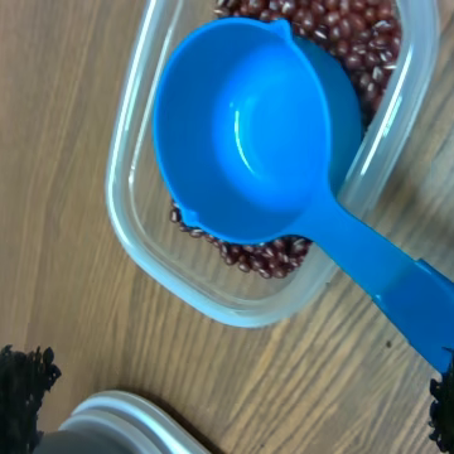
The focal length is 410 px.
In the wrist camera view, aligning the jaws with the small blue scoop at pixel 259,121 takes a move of 6 mm right and 33 mm up.
